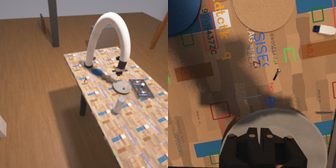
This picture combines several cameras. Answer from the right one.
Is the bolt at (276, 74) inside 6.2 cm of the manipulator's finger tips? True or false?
false
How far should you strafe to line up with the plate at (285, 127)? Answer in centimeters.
4.6 cm to the right
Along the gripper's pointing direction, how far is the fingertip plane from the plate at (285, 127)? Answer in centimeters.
about 7.7 cm
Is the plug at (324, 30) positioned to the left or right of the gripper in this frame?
right
